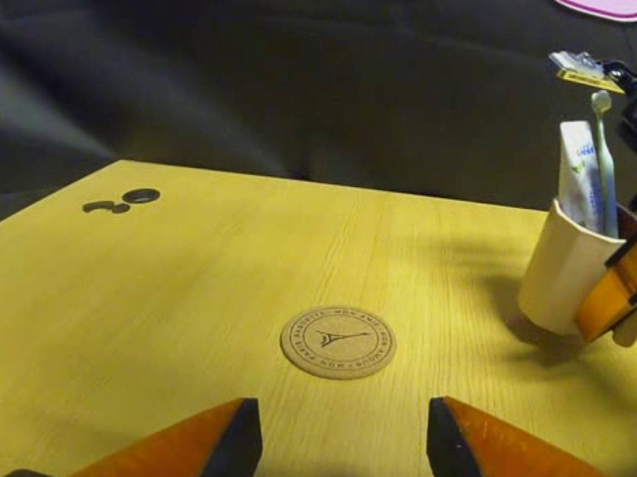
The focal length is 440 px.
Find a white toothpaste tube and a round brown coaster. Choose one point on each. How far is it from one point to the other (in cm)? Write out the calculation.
White toothpaste tube: at (576, 176), depth: about 27.9 cm
Round brown coaster: at (338, 342), depth: about 31.1 cm
Offset across the image: about 21.7 cm
Depth offset = 31.1 - 27.9 = 3.2 cm
Distance = sqrt(offset across the image^2 + depth offset^2) = sqrt(21.7^2 + 3.2^2) = 21.9 cm
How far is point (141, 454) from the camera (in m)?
0.10
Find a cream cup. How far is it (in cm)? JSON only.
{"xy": [555, 274], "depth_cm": 28.9}
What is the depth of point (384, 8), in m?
0.48
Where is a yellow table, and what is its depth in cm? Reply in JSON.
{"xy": [52, 325], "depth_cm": 28.1}
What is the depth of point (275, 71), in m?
0.54
